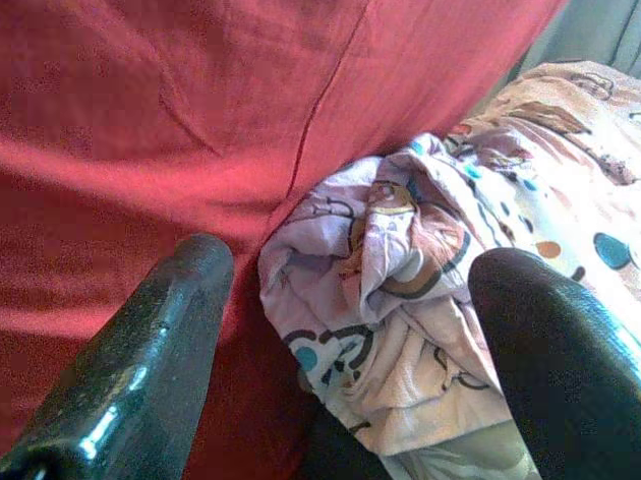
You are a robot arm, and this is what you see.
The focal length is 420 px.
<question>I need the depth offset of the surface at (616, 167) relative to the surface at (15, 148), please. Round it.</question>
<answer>61 cm</answer>
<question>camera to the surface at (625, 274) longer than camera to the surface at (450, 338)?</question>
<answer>yes</answer>
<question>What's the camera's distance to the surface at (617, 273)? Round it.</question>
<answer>51 cm</answer>
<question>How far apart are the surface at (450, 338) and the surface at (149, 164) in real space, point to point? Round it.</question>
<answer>32 cm</answer>
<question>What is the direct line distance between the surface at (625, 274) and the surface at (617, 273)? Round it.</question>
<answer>1 cm</answer>
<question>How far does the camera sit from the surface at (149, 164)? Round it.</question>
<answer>19 cm</answer>
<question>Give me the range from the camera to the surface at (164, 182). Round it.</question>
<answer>20 cm</answer>
